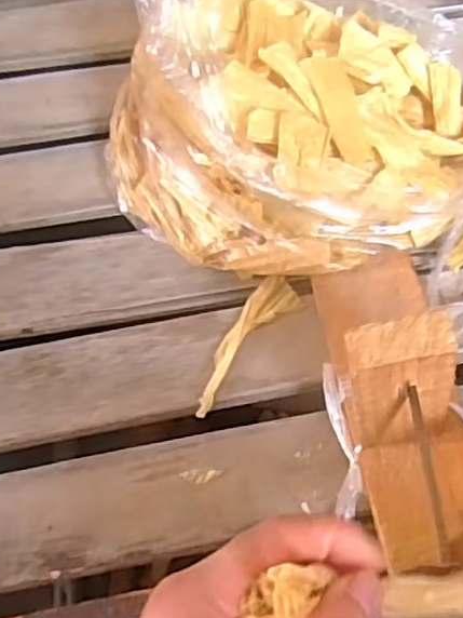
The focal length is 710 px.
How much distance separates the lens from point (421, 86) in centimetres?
40.5

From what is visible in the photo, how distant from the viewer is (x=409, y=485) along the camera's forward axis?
341mm

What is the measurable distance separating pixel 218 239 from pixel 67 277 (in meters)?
0.103

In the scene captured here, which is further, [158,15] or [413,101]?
[413,101]

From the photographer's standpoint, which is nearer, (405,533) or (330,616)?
(330,616)

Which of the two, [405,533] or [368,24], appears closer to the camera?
[405,533]

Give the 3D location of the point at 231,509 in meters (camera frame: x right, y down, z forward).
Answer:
(0.001, 0.104, 0.377)

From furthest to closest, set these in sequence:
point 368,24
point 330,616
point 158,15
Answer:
1. point 368,24
2. point 158,15
3. point 330,616

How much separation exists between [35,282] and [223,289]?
0.117 m

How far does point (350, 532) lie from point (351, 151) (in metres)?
0.193

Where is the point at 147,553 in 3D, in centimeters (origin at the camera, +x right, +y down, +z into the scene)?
(-4.0, 12.1, 36.8)

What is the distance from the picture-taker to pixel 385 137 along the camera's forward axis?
1.213 feet

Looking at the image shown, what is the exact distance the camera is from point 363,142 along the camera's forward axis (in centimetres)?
36.4

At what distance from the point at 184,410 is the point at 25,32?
343mm

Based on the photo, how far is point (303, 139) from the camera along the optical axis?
1.161 ft

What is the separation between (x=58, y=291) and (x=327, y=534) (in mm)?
255

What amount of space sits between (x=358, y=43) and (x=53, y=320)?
0.801 feet

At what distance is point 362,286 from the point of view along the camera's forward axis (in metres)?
0.391

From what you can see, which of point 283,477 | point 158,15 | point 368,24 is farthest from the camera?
point 368,24

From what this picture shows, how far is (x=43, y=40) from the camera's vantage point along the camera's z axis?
0.568 m

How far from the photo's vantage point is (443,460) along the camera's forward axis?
0.343 meters

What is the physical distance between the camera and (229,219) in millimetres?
412

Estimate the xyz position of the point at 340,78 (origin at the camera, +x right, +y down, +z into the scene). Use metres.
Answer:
(0.058, -0.122, 0.366)
